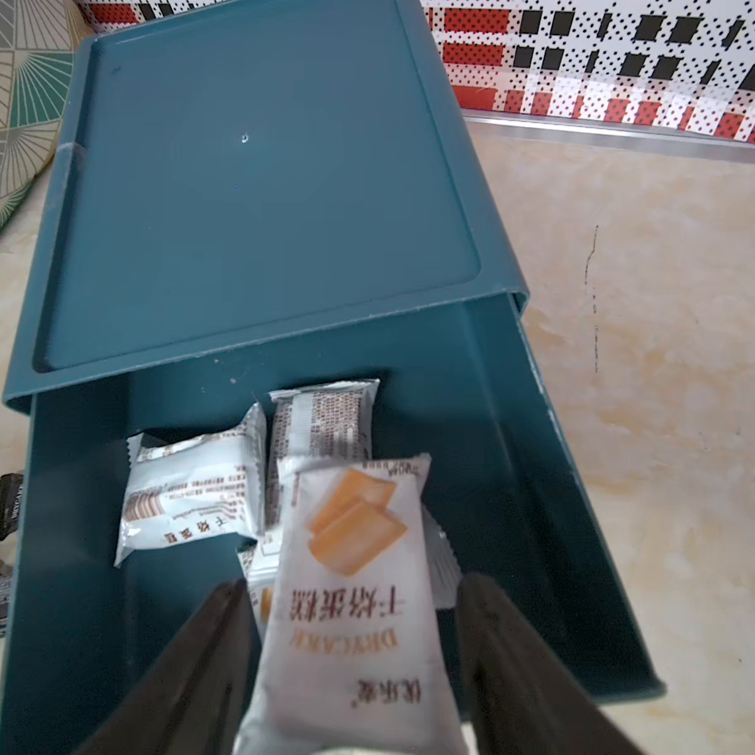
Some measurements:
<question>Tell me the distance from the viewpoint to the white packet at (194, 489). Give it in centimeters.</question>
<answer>Around 17 centimetres</answer>
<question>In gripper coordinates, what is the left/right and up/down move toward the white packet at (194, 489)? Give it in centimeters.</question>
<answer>6 centimetres to the left, then 3 centimetres down</answer>
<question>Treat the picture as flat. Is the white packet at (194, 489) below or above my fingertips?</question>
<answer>Above</answer>
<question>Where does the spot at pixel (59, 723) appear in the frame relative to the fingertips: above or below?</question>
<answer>Below</answer>
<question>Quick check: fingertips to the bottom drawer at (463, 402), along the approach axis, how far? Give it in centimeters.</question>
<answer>Around 11 centimetres</answer>
